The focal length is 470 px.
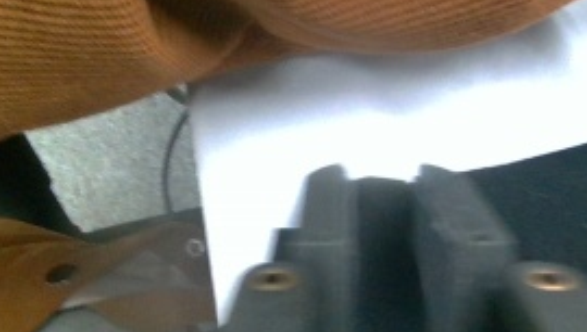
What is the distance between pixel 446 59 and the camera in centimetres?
12.6

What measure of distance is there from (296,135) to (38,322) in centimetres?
17.6

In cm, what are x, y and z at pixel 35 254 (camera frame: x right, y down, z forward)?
(-13.0, 4.6, 25.2)

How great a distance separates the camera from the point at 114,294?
23.2cm

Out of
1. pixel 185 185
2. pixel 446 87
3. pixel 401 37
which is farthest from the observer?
pixel 185 185

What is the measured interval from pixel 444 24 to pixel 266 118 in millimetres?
48

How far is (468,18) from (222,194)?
0.205 feet

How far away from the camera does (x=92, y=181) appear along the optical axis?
93.1cm

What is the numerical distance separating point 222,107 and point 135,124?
92.9 cm

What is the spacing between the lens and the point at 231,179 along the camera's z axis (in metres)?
0.11

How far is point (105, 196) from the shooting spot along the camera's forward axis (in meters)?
0.91

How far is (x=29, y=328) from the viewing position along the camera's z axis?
0.721 feet

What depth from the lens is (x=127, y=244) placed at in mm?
260

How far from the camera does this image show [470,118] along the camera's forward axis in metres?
0.12

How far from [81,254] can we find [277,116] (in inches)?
7.08

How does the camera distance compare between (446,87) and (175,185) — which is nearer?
(446,87)

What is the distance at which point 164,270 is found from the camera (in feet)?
0.79

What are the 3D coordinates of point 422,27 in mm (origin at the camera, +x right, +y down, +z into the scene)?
(25, -26, 88)

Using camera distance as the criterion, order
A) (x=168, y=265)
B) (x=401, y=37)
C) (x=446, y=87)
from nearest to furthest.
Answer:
(x=401, y=37), (x=446, y=87), (x=168, y=265)

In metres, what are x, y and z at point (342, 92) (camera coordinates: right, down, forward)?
(0.013, -0.019, 0.120)

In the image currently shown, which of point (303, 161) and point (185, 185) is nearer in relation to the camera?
point (303, 161)
